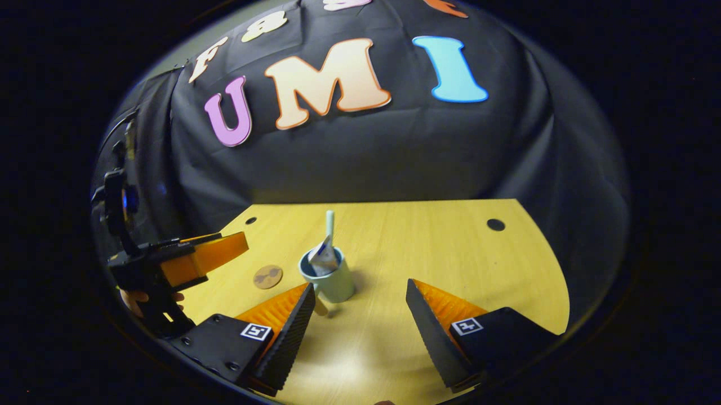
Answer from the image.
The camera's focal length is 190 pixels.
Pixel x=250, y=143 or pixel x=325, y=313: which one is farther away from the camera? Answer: pixel x=250, y=143
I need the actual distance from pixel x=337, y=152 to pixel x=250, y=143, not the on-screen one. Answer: about 35.2 cm
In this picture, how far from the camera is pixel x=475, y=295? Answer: about 23.8 cm
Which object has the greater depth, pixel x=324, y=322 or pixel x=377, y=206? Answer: pixel x=377, y=206
